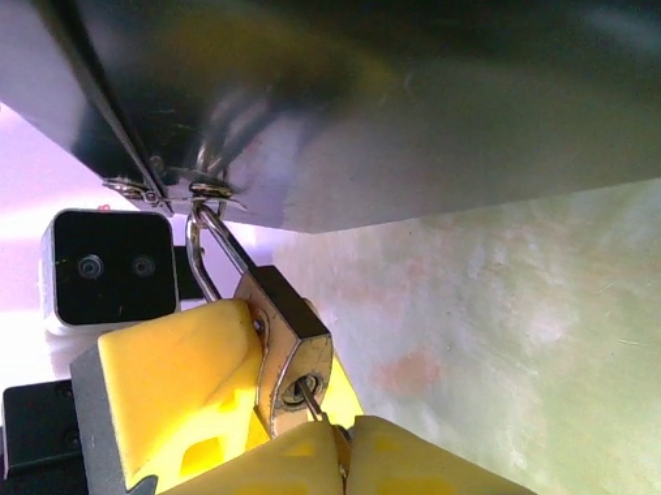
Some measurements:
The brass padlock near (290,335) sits 104mm from the camera.
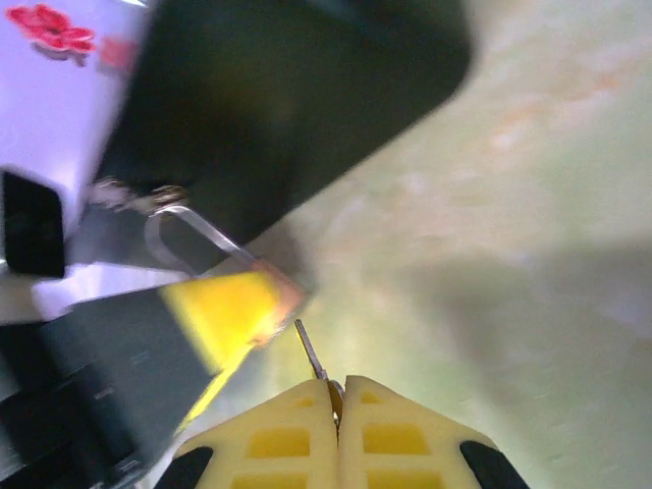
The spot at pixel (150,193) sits 155mm from the camera.
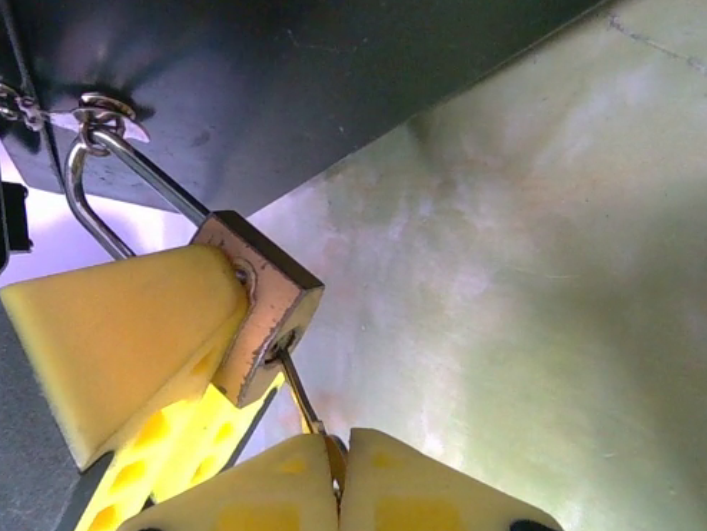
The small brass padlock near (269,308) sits 98mm from the camera.
